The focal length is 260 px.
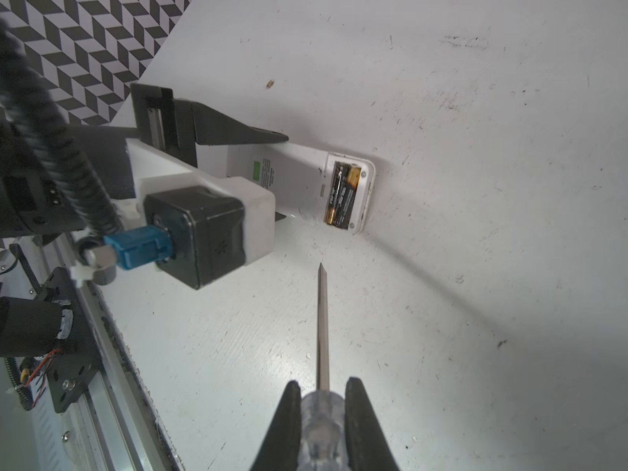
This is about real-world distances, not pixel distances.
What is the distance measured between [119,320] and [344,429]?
0.345m

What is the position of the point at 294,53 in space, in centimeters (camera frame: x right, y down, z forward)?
(-2.2, -20.3, 32.1)

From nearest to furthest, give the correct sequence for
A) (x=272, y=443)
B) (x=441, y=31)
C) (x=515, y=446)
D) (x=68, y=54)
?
1. (x=272, y=443)
2. (x=515, y=446)
3. (x=441, y=31)
4. (x=68, y=54)

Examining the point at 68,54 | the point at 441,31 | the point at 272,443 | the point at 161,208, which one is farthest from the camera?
the point at 68,54

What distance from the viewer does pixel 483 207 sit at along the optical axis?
0.177 metres

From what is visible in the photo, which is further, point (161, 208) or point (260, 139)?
point (260, 139)

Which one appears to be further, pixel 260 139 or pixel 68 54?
pixel 68 54

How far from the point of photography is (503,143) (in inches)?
7.25

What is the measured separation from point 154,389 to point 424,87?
36.4cm

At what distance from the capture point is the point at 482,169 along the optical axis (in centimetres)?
18.4

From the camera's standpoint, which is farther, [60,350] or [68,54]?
[68,54]

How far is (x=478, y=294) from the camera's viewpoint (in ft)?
0.532

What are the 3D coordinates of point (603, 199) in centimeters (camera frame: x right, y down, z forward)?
(16.5, -2.0, 15.1)

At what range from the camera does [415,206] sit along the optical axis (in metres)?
0.196

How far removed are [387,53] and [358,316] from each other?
0.232 meters

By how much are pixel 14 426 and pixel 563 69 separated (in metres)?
0.682

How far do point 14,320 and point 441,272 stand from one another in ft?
1.460

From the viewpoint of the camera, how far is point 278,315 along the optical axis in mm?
218

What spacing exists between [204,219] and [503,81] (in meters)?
0.231

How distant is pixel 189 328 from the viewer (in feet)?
0.848

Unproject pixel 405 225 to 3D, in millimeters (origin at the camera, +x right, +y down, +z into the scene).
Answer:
(68, -6, 195)

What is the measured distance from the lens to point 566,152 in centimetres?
16.6

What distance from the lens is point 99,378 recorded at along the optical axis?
0.297 m
